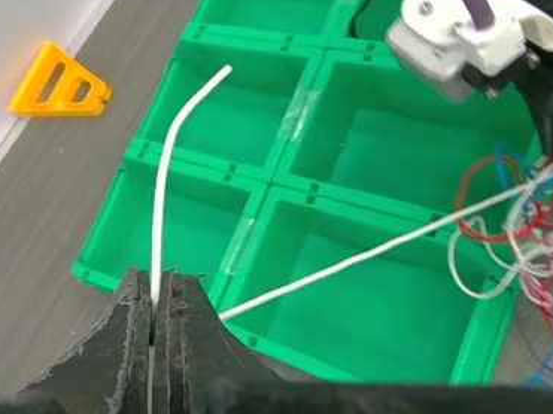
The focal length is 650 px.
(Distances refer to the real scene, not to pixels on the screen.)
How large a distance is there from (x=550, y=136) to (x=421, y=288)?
0.184 meters

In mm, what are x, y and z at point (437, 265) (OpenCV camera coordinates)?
(115, 43, 495)

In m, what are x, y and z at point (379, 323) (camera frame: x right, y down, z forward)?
(0.077, 0.090, 0.513)

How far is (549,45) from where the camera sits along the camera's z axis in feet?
0.970

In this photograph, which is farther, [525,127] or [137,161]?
[137,161]

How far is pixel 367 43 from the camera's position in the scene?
20.29 inches

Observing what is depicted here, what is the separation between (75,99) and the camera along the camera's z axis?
70.8 centimetres

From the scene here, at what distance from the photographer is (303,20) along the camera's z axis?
25.25 inches

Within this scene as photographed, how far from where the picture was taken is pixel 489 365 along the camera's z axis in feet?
1.471

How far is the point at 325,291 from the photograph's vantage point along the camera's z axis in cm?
53.5

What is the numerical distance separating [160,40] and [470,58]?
0.485m

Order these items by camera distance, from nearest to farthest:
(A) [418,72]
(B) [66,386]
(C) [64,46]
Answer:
(B) [66,386] < (A) [418,72] < (C) [64,46]

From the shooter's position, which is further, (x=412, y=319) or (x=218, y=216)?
(x=218, y=216)

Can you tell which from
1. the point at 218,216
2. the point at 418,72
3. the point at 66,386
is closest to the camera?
the point at 66,386

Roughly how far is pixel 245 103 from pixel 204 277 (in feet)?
0.577

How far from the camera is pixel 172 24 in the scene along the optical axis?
70.4 centimetres

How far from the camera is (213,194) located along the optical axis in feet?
1.828

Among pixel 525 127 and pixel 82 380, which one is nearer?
pixel 82 380

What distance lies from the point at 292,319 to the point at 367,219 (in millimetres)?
120

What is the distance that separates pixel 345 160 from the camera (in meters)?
0.571

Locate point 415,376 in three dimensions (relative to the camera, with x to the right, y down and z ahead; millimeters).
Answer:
(98, 123, 490)

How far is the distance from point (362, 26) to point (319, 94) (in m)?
0.084

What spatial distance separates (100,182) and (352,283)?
11.26 inches
